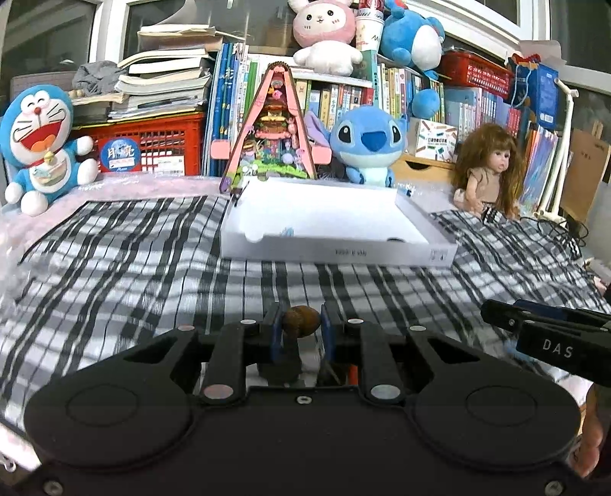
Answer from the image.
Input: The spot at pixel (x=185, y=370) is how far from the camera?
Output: Around 0.073 metres
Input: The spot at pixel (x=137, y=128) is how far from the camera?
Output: Around 0.484 metres
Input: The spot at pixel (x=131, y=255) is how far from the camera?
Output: Around 0.291 metres
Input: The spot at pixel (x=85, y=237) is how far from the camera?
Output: Around 0.301 metres
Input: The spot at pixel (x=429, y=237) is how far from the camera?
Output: Around 0.410 metres
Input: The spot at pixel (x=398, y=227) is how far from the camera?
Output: Around 0.443 metres
